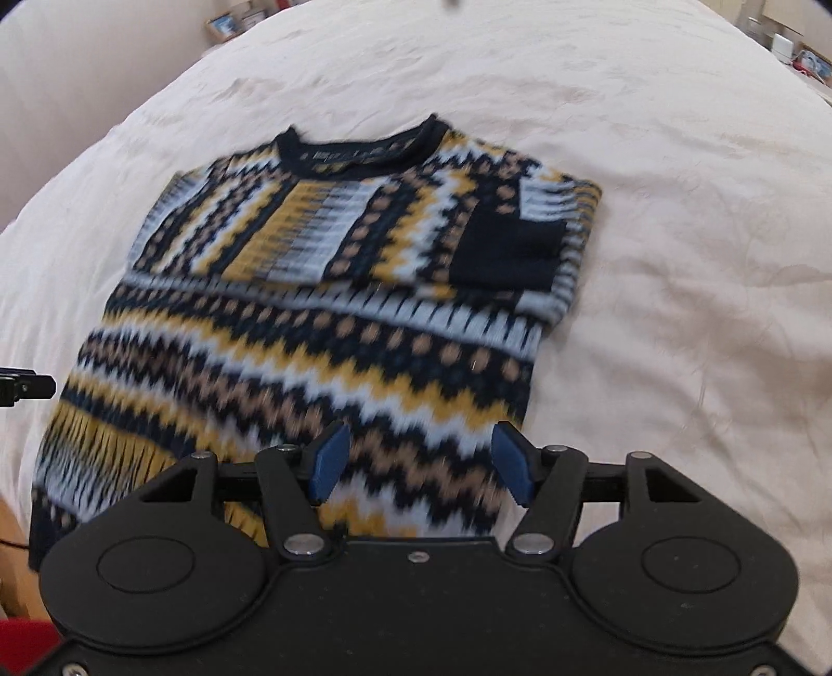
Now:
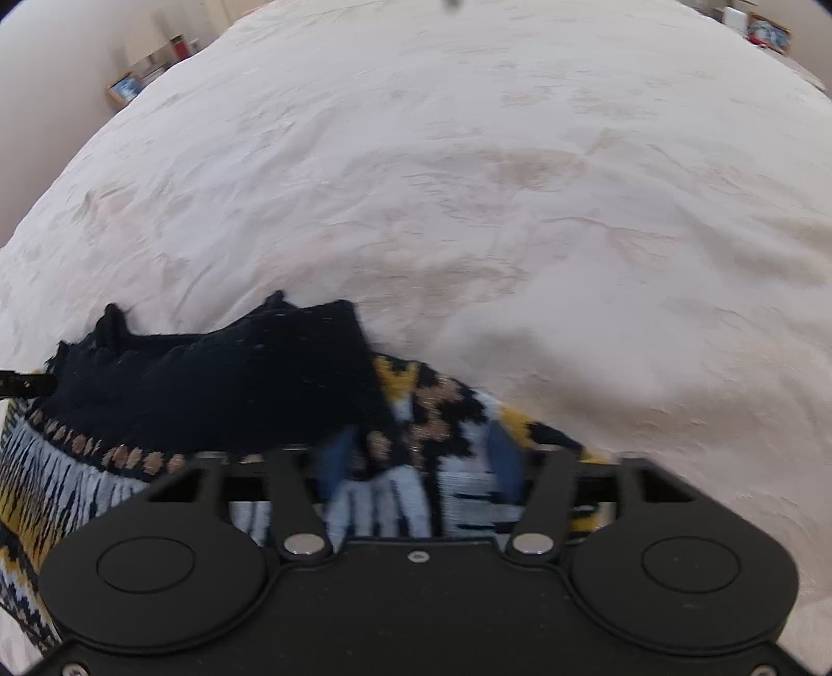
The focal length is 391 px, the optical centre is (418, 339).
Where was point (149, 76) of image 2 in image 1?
[248, 18]
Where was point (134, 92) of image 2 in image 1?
[233, 29]
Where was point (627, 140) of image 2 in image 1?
[634, 91]
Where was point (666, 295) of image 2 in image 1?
[640, 147]
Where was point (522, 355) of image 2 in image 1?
[563, 153]
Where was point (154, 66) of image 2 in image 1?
[253, 10]
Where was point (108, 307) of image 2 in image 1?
[289, 128]
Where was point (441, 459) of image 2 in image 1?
[523, 176]
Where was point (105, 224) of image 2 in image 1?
[260, 98]
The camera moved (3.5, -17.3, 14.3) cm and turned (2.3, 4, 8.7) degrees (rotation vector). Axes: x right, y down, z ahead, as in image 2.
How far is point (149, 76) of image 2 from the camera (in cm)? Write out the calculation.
In image 1: (248, 18)
Lens distortion: too large to triangulate
Depth ≈ 100.3 cm
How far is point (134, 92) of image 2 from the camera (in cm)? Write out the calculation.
In image 1: (233, 29)
Lens distortion: too large to triangulate
Depth ≈ 100.0 cm
